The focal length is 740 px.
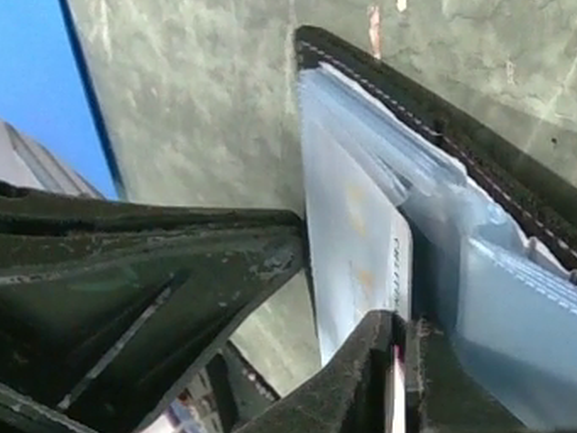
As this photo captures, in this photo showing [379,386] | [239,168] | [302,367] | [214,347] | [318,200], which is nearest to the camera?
[379,386]

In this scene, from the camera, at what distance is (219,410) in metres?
0.384

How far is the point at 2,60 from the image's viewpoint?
48.9 centimetres

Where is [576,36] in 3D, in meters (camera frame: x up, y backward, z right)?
(0.028, -0.109, 0.045)

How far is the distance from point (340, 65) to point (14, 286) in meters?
0.099

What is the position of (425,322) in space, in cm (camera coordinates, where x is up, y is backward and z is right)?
(-2.0, -13.5, 2.6)

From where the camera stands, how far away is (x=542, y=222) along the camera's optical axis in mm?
121

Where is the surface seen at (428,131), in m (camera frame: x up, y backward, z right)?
(0.017, -0.143, 0.028)

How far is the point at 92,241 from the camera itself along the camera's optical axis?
7.98 inches

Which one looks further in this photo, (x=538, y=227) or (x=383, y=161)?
(x=383, y=161)

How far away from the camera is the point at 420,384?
0.100 m

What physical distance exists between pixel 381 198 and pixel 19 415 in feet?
0.374

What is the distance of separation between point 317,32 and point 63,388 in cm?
11.6

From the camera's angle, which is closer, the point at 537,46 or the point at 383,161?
the point at 537,46

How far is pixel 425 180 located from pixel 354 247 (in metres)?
0.037

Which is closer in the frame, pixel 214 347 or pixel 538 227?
pixel 538 227

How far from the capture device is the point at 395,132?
15.4cm

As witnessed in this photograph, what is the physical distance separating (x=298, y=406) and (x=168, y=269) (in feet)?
0.383

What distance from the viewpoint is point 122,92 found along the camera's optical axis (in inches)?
13.55

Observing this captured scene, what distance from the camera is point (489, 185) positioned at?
130 millimetres

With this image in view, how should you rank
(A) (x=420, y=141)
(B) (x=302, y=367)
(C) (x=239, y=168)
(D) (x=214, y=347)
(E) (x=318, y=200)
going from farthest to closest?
(B) (x=302, y=367), (C) (x=239, y=168), (D) (x=214, y=347), (E) (x=318, y=200), (A) (x=420, y=141)

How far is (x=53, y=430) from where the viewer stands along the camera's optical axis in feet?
0.681
